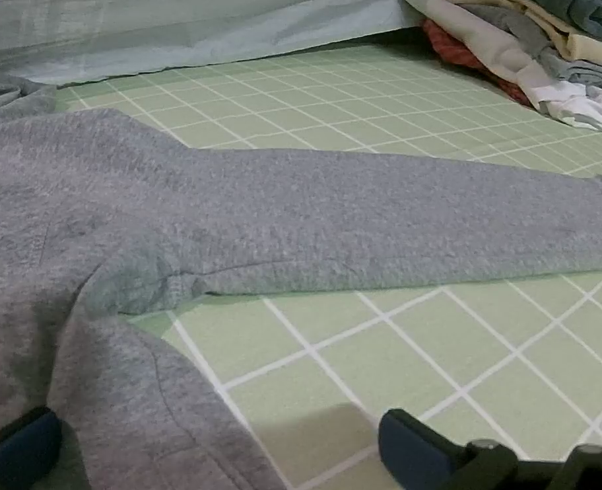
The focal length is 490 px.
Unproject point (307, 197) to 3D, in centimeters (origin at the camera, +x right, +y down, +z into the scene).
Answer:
(0.4, -2.5, 26.3)

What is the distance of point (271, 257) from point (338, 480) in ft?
0.34

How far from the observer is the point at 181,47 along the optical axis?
0.48m

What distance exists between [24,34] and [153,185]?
250 mm

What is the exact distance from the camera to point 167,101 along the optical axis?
1.316 ft

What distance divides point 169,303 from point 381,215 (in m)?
0.12

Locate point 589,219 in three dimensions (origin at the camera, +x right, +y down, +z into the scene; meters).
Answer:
(0.201, -0.022, 0.297)

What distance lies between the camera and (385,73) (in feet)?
1.81

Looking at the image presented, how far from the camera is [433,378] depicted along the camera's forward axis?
17.8 centimetres

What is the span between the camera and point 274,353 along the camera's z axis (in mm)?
181

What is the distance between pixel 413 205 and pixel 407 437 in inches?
7.04

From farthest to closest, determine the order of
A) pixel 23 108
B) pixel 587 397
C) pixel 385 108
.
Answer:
pixel 385 108 → pixel 23 108 → pixel 587 397

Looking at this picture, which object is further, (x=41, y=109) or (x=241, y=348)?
(x=41, y=109)

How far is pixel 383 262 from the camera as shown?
0.23m

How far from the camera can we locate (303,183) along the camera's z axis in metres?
0.28

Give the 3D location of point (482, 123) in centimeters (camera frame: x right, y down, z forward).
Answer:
(17.6, -11.7, 43.9)

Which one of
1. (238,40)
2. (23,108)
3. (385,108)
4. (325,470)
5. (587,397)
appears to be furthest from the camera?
(238,40)

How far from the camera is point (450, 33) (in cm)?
59.5

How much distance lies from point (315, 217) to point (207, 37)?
340 millimetres

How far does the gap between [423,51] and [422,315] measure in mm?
609

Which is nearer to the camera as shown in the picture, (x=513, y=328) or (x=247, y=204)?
(x=513, y=328)

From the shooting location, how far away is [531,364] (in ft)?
0.62

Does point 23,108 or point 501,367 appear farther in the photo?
point 23,108
